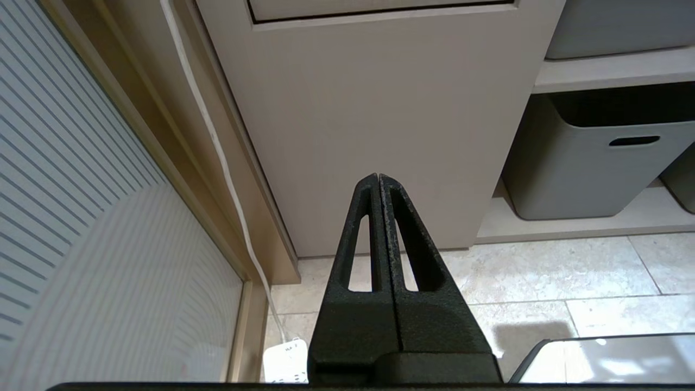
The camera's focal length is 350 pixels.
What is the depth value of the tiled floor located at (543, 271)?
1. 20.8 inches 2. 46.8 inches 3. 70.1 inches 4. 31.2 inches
4
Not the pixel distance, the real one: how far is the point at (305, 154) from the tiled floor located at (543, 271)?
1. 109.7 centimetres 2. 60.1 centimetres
2
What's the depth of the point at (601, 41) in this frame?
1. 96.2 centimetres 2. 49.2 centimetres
2
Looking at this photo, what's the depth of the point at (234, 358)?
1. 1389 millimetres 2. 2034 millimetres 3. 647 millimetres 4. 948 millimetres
3
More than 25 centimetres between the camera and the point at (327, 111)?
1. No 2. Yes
2
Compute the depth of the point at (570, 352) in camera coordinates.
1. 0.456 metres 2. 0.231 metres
1
